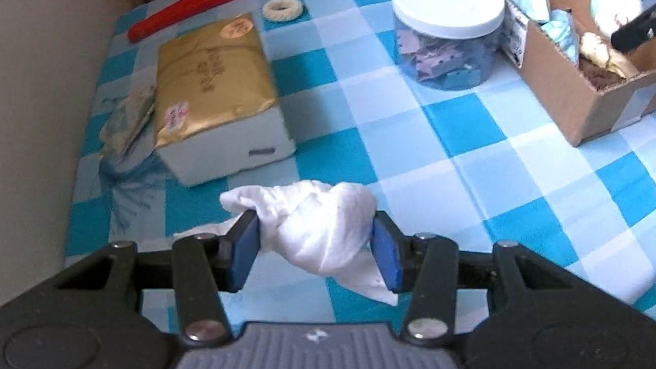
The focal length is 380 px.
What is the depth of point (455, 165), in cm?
27.0
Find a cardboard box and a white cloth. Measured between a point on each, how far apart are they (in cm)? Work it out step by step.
Cardboard box: at (217, 116), depth ≈ 25.5 cm
White cloth: at (319, 224), depth ≈ 14.2 cm
Difference in the image plane ≈ 8.3 cm
Depth difference = 25.5 - 14.2 = 11.3 cm
Straight-line distance = sqrt(difference in the image plane^2 + depth difference^2) = sqrt(8.3^2 + 11.3^2) = 14.0 cm
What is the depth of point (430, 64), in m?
0.31
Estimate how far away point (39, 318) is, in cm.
5.1
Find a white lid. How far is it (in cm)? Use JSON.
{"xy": [443, 2], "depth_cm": 28.9}
